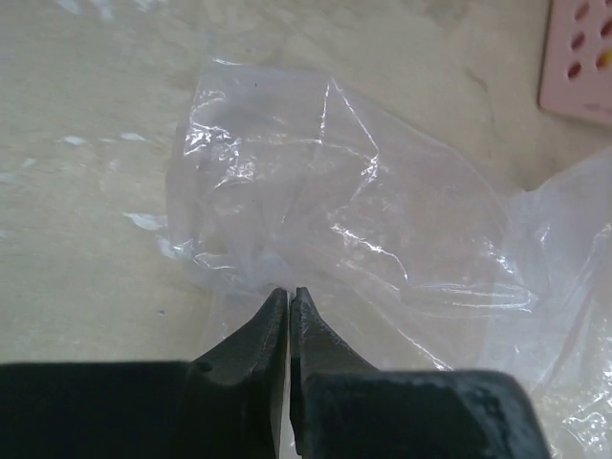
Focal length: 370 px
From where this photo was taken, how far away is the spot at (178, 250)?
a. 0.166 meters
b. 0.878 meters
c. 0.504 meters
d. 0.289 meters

a

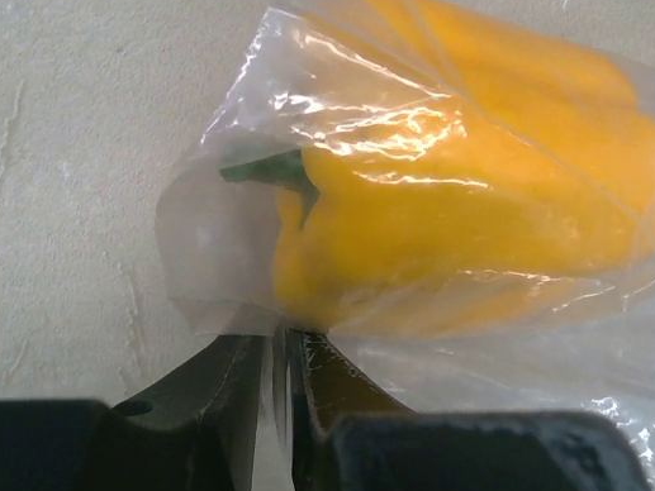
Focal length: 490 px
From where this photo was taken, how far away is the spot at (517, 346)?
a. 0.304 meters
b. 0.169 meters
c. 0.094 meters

b

